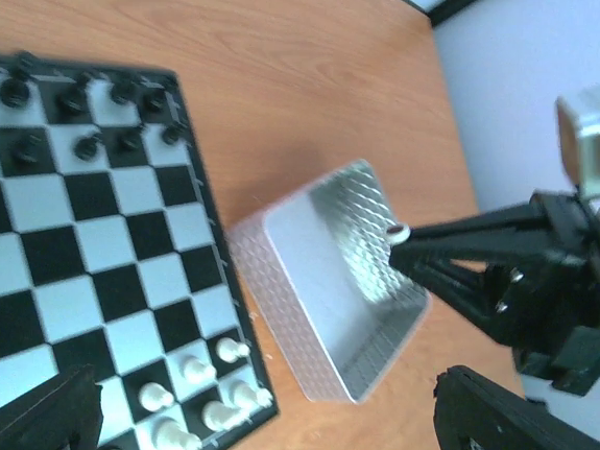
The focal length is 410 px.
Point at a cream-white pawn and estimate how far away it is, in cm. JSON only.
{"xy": [156, 398], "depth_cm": 25.0}
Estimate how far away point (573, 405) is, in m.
0.65
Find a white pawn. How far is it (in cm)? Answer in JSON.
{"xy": [230, 351], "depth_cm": 29.0}
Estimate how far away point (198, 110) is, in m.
0.35
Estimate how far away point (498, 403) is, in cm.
7.0
